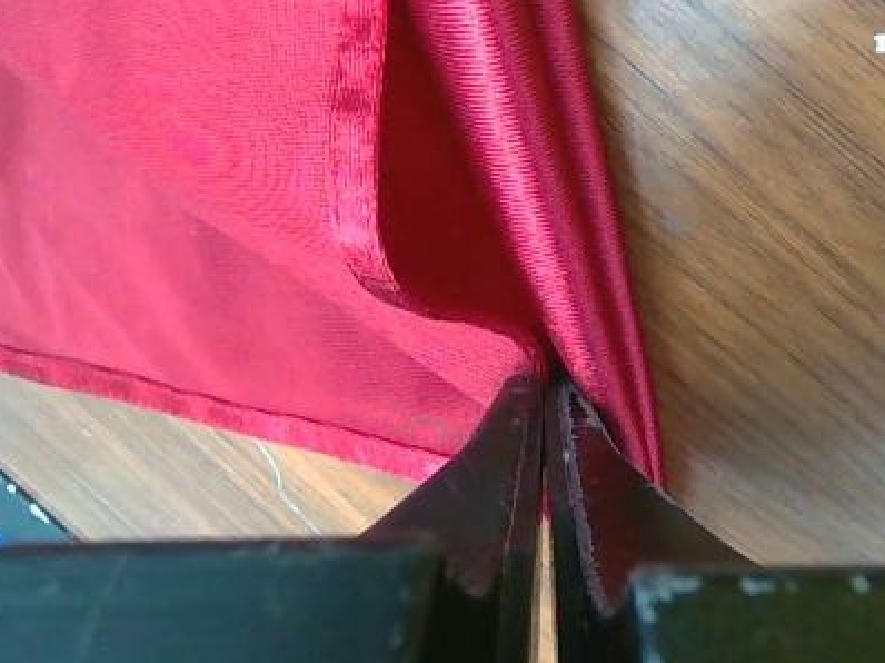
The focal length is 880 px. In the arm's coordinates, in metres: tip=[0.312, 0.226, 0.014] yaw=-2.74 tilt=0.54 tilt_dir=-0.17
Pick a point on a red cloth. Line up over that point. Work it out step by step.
Red cloth: at (207, 96)
Where the gripper would land: (557, 379)
Gap right in the image ~ -0.061 m
Gap up in the image ~ 0.043 m
Image right, in the arm's axes = (cos(yaw), sin(yaw)) = (cos(-2.74), sin(-2.74)) = (-0.920, -0.391)
Image up, in the arm's axes = (-sin(yaw), cos(yaw)) = (0.391, -0.920)
Move = gap right * image right + gap up * image up = -0.061 * (-0.920, -0.391) + 0.043 * (0.391, -0.920) = (0.073, -0.016) m
Target = tip + move = (0.312, 0.226) + (0.073, -0.016) = (0.385, 0.210) m
Distance to move = sqrt(0.073**2 + (-0.016)**2) = 0.075 m
Lined up to begin with (within 0.02 m)? 0.075 >= 0.02, so no
